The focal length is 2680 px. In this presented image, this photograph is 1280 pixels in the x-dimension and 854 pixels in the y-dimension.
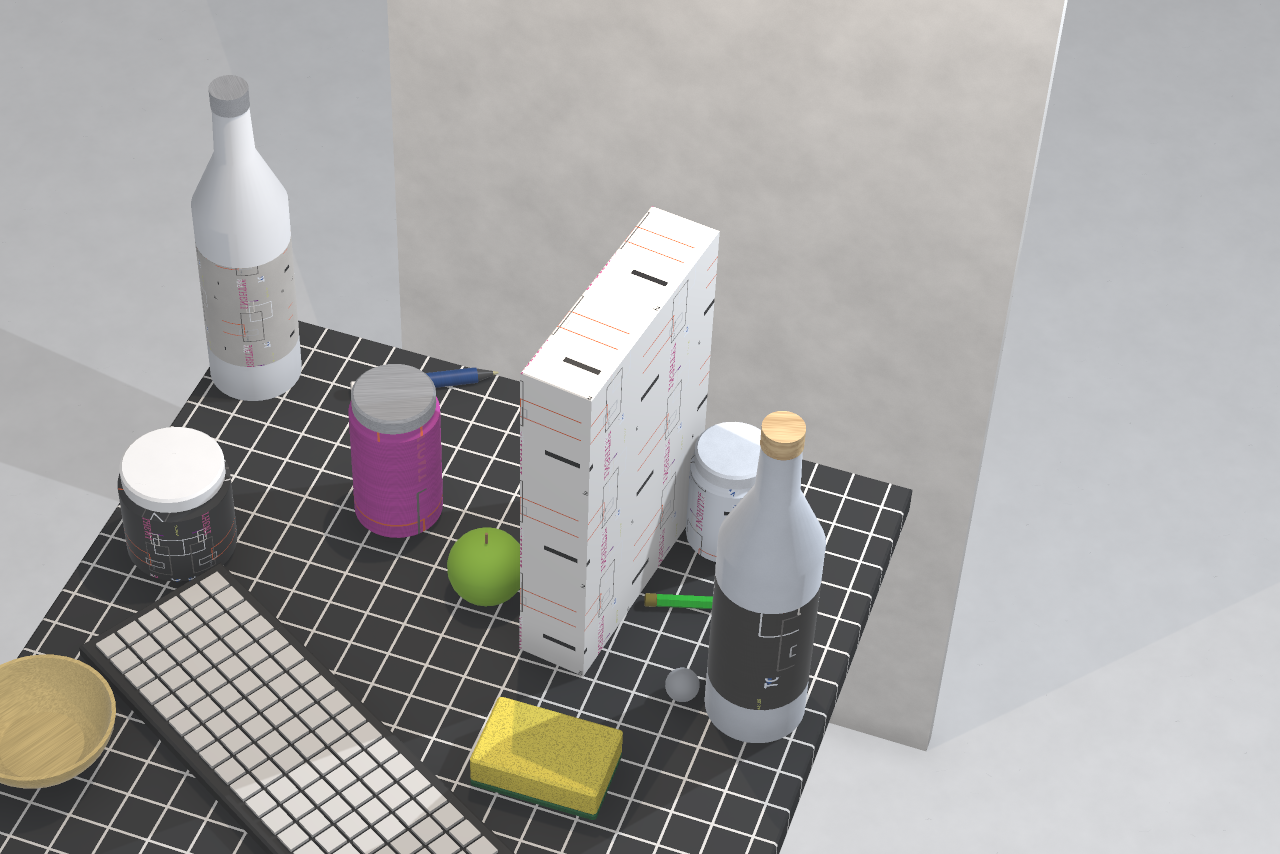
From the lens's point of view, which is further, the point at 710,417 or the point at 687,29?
the point at 710,417

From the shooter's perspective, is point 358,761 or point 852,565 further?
point 852,565

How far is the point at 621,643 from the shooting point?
2.052 m

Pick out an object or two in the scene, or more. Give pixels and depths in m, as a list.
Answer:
- sponge (546,758): 1.936 m
- bottle (766,595): 1.868 m

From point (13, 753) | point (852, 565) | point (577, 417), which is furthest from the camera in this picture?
point (852, 565)

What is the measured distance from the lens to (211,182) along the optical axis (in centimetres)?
207.3

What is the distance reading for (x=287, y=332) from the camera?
2184 mm

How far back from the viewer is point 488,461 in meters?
2.179

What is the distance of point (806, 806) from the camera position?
2891 mm

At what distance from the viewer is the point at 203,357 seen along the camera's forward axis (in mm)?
3331

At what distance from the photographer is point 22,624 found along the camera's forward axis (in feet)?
9.935

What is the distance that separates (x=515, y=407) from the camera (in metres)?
2.222

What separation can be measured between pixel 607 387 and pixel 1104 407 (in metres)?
1.607

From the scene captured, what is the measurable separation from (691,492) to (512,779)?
0.926 feet

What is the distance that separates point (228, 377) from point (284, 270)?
4.73 inches

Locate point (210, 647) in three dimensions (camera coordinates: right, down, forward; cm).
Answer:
(-32.3, 16.6, 201.5)

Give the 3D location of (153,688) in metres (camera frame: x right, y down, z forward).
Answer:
(-0.361, 0.194, 1.986)

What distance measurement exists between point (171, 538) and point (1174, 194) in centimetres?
194.5
